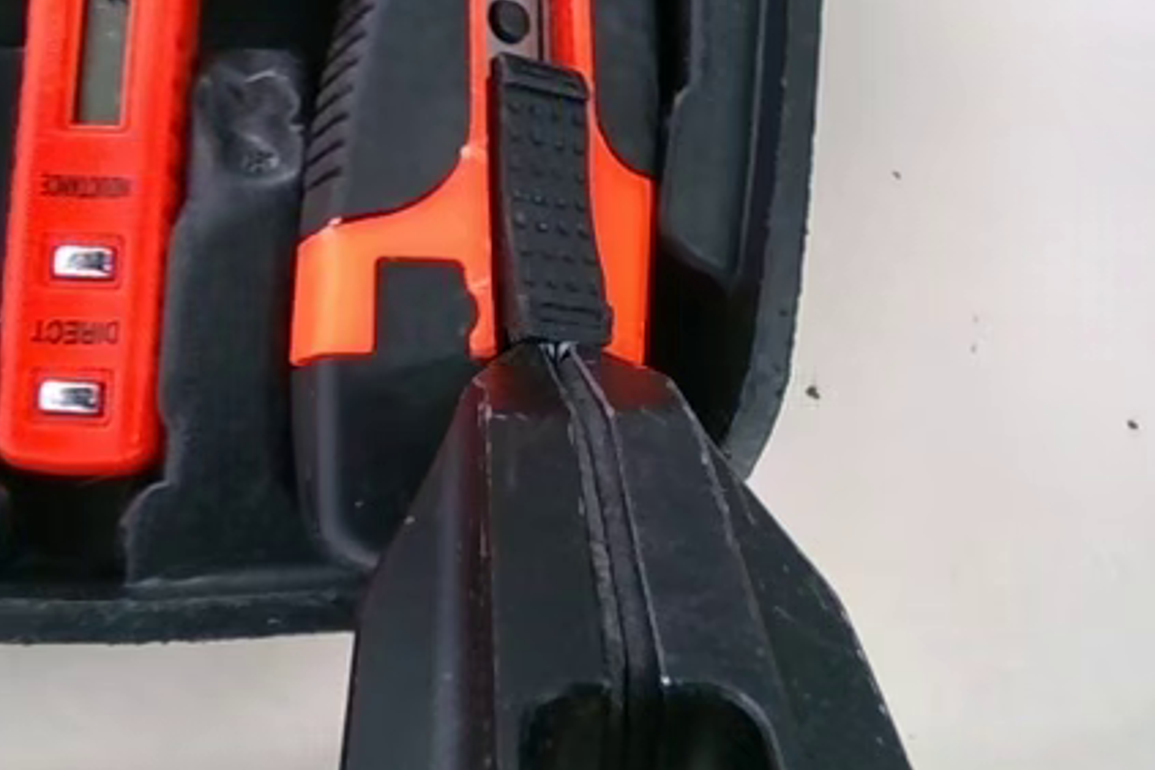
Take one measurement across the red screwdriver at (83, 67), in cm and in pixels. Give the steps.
Real size ≈ 1.6 cm
Opposite edges: (25, 62), (185, 77)
Size in the image = √((185 − 25)² + (77 − 62)²) = 161 px
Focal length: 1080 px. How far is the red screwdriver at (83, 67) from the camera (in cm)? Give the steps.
Depth = focal length × real size / size in the image = 1080 × 1.6 / 161 = 10.7 cm
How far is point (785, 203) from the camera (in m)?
0.112
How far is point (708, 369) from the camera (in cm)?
11.4
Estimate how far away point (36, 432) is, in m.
0.106
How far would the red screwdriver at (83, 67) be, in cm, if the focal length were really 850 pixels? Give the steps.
Depth = focal length × real size / size in the image = 850 × 1.6 / 161 = 8.4 cm
